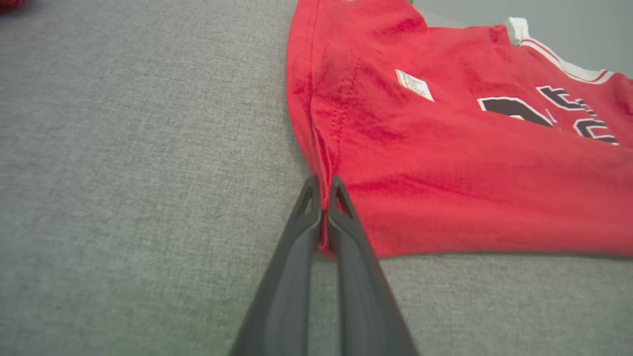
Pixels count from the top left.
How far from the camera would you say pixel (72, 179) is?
I'd estimate 0.092m.

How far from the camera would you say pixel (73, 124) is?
I'd estimate 0.103m.

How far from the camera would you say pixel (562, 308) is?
I'd estimate 0.108m.

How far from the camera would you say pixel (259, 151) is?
I'd estimate 0.116m.

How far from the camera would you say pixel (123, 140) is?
I'd estimate 0.105m.

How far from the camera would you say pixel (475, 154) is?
I'd estimate 0.131m.

